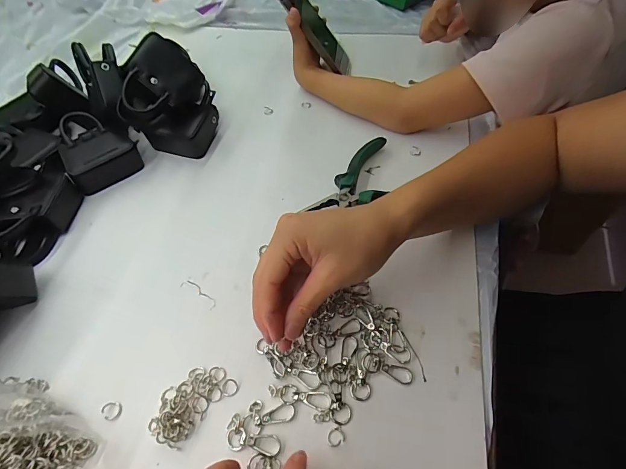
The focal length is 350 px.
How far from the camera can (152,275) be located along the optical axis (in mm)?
387

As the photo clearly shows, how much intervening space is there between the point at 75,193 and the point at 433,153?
0.417m

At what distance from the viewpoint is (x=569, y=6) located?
1.105ft

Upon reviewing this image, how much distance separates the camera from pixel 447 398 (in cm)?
26.6

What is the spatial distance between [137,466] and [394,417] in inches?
7.37

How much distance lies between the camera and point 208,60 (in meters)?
0.536

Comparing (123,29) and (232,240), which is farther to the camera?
(123,29)

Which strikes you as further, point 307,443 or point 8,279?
point 8,279

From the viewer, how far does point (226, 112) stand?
1.585 feet

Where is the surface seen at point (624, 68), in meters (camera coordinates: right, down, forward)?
(0.322, -0.172, 0.365)

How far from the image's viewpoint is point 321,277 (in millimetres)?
242

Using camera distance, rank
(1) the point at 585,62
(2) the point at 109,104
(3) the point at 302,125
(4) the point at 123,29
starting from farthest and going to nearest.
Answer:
(4) the point at 123,29 > (3) the point at 302,125 > (2) the point at 109,104 > (1) the point at 585,62

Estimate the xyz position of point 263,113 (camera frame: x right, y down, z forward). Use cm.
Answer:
(-6.8, -16.6, 48.2)

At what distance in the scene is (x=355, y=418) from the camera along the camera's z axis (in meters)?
0.261

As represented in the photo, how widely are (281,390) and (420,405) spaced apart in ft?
0.347

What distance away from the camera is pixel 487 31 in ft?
2.117

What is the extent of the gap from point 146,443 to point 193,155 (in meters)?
0.308

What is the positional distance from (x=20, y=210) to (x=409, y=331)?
393mm

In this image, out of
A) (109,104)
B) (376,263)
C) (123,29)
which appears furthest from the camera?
(123,29)

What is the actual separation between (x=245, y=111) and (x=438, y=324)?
0.362m

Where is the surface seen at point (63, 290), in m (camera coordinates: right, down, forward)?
(-0.242, 0.054, 0.342)

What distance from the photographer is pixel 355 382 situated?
27.3 centimetres

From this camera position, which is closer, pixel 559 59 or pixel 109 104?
pixel 559 59
